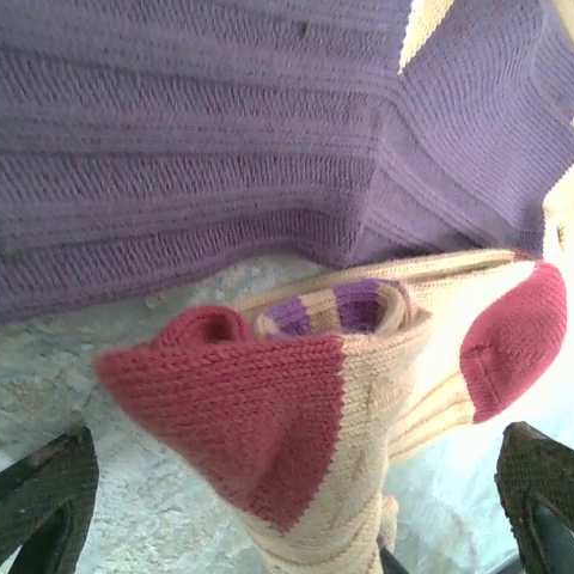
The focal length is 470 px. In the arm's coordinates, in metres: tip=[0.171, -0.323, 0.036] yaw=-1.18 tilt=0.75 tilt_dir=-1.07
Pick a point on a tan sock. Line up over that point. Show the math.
Tan sock: pixel (304, 407)
Spot straight below the gripper: (296, 450)
Error right in the picture ≈ -0.004 m
Error up in the picture ≈ 0.017 m
Picture right, in the arm's axes = (cos(yaw), sin(yaw)) = (cos(-1.18), sin(-1.18)) = (0.381, -0.925)
Picture up, in the arm's axes = (-sin(yaw), cos(yaw)) = (0.925, 0.381)
Move = error right × picture right + error up × picture up = -0.004 × (0.381, -0.925) + 0.017 × (0.925, 0.381) = (0.014, 0.010) m
New position = tip + move = (0.171, -0.323) + (0.014, 0.010) = (0.185, -0.313) m
Distance to move = √(0.014² + 0.010²) = 0.017 m
Already lined up (within 0.02 m)? 0.017 < 0.02, so yes
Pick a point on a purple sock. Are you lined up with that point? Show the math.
Purple sock: pixel (148, 144)
Spot straight below the gripper: (296, 450)
Error right in the picture ≈ -0.012 m
Error up in the picture ≈ 0.059 m
Picture right, in the arm's axes = (cos(yaw), sin(yaw)) = (cos(-1.18), sin(-1.18)) = (0.381, -0.925)
Picture up, in the arm's axes = (-sin(yaw), cos(yaw)) = (0.925, 0.381)
Move = error right × picture right + error up × picture up = -0.012 × (0.381, -0.925) + 0.059 × (0.925, 0.381) = (0.050, 0.034) m
New position = tip + move = (0.171, -0.323) + (0.050, 0.034) = (0.221, -0.289) m
Distance to move = √(0.050² + 0.034²) = 0.060 m
Lined up (within 0.02 m)? 0.060 ≥ 0.02, so no
